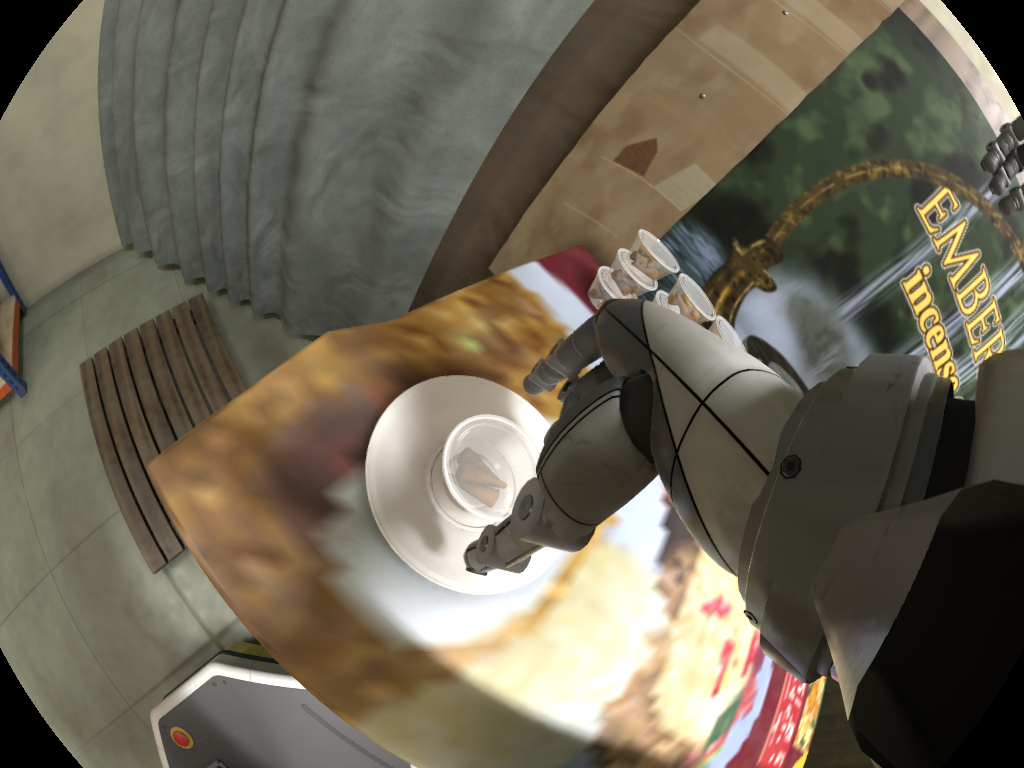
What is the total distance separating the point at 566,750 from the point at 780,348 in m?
0.535

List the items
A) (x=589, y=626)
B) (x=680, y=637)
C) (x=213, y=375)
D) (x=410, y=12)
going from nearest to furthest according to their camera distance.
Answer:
(x=589, y=626)
(x=680, y=637)
(x=410, y=12)
(x=213, y=375)

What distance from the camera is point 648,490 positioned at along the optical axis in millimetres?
317

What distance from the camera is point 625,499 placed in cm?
9.0

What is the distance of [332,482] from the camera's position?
18.4 cm

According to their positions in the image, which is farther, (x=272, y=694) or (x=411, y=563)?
(x=272, y=694)

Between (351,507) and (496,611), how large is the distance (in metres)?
0.114

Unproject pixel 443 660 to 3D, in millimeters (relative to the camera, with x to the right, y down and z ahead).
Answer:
(-41, 166, 160)

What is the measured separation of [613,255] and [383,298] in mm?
509

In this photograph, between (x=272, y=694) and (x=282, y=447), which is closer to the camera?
(x=282, y=447)

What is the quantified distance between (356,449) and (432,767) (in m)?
0.217

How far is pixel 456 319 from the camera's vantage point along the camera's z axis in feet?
0.980

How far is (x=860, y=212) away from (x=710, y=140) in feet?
0.737

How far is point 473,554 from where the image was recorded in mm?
144

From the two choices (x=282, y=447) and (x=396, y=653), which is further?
(x=282, y=447)

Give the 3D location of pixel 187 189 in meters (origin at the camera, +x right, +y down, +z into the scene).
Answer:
(-0.828, -0.496, 0.504)

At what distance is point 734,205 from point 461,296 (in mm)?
376

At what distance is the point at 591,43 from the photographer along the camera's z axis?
1.095ft

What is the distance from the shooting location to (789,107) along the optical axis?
0.231 metres

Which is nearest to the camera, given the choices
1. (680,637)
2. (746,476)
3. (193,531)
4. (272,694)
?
(746,476)

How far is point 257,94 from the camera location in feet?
1.193

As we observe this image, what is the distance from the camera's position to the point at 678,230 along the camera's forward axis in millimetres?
416

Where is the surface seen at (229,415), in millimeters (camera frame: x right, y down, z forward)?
(-175, 20, 165)
